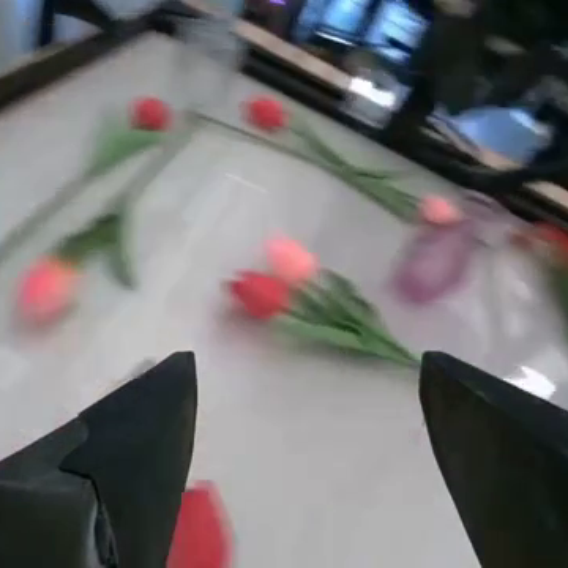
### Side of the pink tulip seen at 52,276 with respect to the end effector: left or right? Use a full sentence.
To grasp the pink tulip seen at 52,276, the jaws have to slide left.

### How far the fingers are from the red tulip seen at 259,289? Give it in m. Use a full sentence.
From the fingertips, the distance to the red tulip seen at 259,289 comes to 0.269 meters.

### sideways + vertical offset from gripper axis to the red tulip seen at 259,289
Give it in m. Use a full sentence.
It's 0.013 meters left and 0.074 meters down in the gripper's frame.

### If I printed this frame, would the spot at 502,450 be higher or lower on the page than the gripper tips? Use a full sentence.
In the frame, the spot at 502,450 appears lower than the gripper tips.

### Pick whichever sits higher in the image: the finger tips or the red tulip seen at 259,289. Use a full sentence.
The red tulip seen at 259,289 is higher in the image.

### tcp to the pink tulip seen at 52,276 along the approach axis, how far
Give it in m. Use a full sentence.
Looking down the gripper's axis, the fingertips are behind the pink tulip seen at 52,276 by 0.208 meters.

